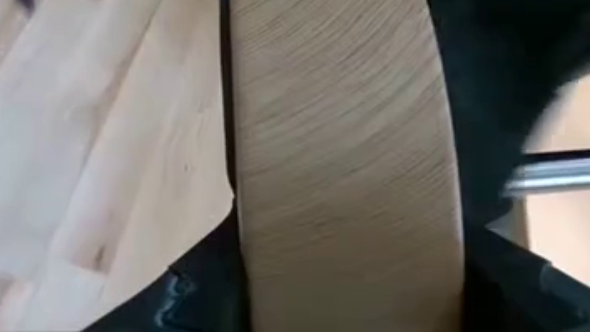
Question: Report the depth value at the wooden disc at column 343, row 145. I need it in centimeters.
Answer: It's 7.8 cm away.

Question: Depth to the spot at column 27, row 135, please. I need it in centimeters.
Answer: About 39.4 cm.

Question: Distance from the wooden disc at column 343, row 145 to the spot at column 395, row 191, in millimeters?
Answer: Just about 10 mm.

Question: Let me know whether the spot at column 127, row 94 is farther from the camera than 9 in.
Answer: Yes.

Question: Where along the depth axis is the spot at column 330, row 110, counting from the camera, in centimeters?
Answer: It's 7.9 cm away.

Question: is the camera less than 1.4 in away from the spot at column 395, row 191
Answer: No.

